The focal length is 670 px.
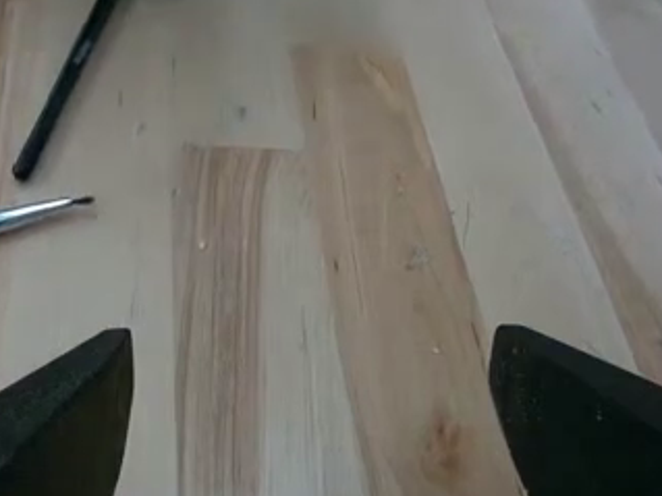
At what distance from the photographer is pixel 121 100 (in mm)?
207

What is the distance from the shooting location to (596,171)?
0.785 feet

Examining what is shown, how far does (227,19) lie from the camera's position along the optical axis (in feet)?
0.784

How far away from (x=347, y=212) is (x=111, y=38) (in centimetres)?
10.1

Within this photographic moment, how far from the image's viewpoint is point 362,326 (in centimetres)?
18.4

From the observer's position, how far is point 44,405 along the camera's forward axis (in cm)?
7.3

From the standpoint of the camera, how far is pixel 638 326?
0.207 meters

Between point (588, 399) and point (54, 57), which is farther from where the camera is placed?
point (54, 57)

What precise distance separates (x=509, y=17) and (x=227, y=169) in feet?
0.472

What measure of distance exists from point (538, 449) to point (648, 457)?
0.073 feet

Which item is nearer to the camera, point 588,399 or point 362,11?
point 588,399

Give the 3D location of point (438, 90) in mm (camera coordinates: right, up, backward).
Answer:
(37, 56, -243)

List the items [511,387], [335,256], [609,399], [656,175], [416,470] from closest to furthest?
[609,399] < [511,387] < [416,470] < [335,256] < [656,175]

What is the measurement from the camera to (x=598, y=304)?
208 millimetres

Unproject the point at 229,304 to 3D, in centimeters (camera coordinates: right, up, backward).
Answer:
(-2.8, -1.5, -17.8)

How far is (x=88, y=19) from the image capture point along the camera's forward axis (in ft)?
0.719

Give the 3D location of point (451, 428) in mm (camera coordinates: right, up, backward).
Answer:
(30, -46, -175)

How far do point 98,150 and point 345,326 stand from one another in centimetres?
8.9

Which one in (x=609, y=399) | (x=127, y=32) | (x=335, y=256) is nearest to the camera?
(x=609, y=399)

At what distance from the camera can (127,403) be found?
0.330 ft

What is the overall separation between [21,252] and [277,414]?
80mm

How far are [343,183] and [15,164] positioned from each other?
9.7 cm

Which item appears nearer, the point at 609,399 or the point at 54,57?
the point at 609,399
